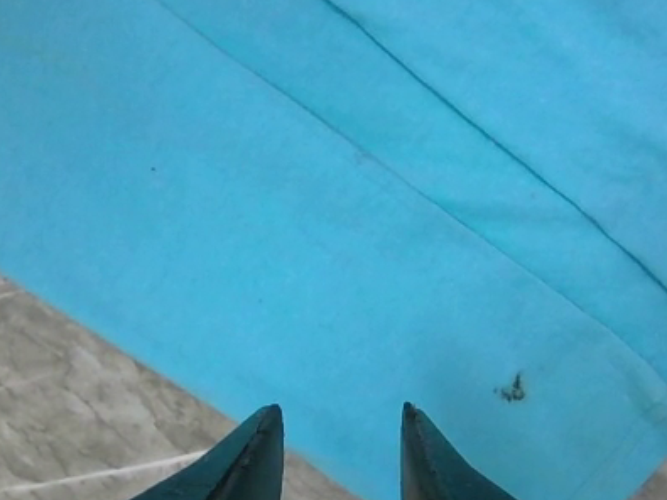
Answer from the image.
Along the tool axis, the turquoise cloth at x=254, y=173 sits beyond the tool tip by 11.8 centimetres.
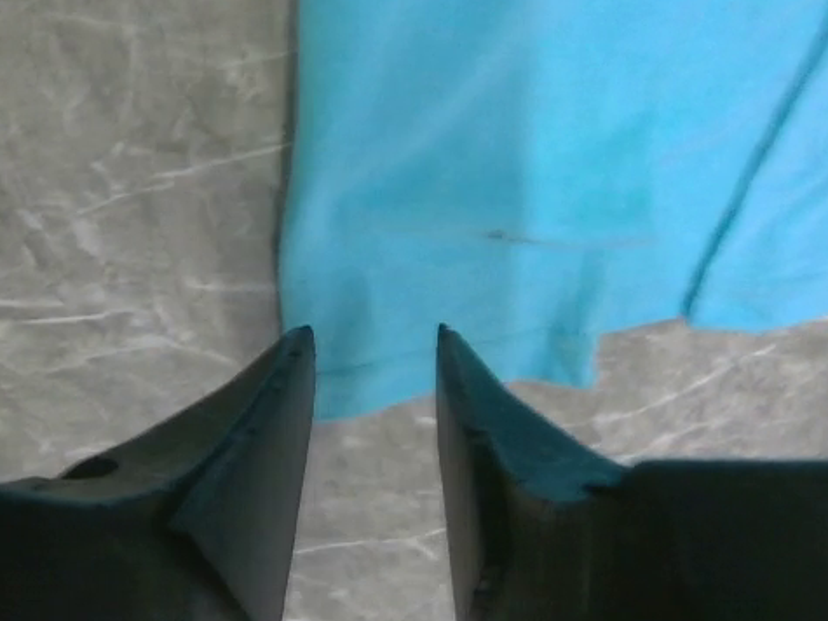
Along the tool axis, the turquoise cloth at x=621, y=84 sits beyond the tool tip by 7.4 centimetres.
